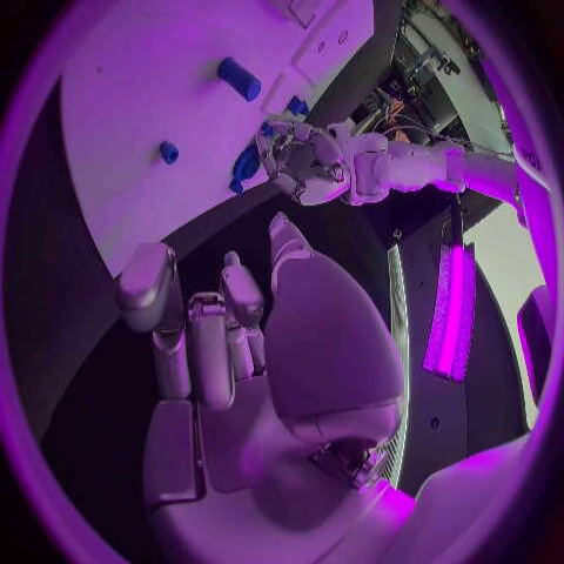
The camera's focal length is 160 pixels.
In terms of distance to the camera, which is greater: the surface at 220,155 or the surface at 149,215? Farther: the surface at 220,155
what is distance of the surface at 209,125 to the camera Maybe 12.4 centimetres.
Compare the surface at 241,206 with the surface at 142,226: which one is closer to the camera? That's the surface at 142,226.
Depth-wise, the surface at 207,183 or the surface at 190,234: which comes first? The surface at 207,183 is nearer the lens.
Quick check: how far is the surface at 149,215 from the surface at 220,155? Approximately 10.9 centimetres.
